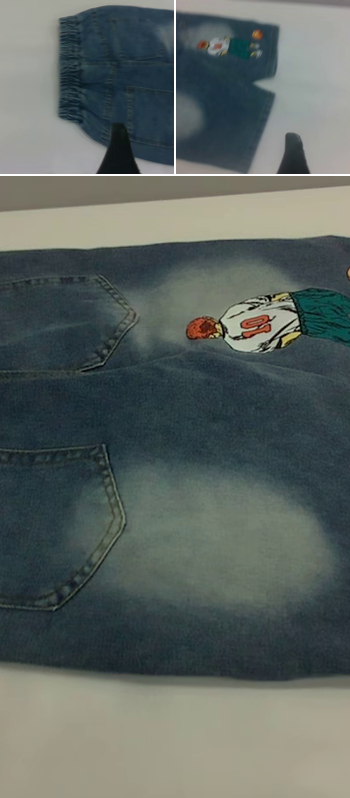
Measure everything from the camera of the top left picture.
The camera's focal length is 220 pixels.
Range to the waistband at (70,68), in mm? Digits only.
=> 466
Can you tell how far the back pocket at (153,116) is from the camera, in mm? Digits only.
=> 458
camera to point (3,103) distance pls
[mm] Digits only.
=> 425
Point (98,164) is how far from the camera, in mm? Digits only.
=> 410
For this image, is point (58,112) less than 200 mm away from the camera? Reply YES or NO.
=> NO
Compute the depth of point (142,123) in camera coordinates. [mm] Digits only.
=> 449
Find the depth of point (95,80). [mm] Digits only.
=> 468
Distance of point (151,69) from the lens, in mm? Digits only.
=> 495
